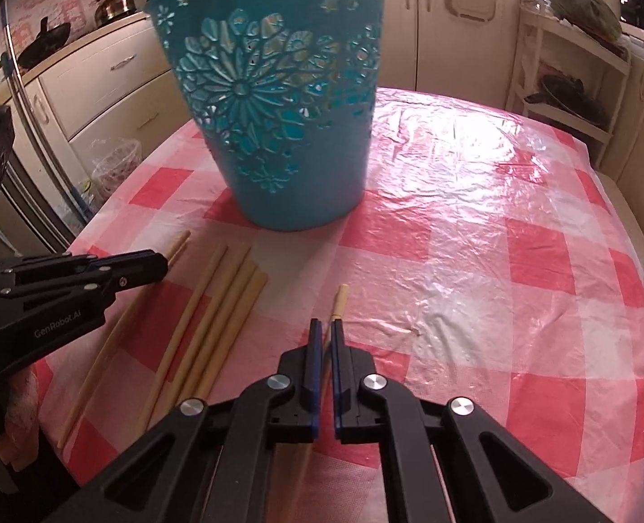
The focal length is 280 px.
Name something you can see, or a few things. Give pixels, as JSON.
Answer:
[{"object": "white shelf rack", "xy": [566, 72]}]

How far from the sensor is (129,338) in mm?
140

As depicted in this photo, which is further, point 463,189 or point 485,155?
point 485,155

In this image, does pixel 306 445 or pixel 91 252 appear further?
pixel 91 252

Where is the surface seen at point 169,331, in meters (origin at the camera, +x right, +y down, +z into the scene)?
(-0.090, 0.041, 0.142)

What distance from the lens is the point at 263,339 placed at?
137mm

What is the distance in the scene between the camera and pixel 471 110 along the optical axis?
0.27 metres

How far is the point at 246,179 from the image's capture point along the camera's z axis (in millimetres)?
147

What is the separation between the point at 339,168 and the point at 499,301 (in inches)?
4.65

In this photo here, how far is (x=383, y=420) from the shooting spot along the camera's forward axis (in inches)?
2.58

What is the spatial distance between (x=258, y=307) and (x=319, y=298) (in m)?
0.03

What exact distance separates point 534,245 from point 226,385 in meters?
0.21

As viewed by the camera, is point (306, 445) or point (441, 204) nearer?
point (306, 445)

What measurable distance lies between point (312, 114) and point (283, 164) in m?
0.03

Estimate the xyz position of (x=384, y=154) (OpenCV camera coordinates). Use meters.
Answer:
(0.054, -0.093, 0.223)

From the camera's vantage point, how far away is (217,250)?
17.3cm

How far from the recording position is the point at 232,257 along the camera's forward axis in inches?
6.76

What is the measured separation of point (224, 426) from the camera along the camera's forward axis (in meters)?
0.06
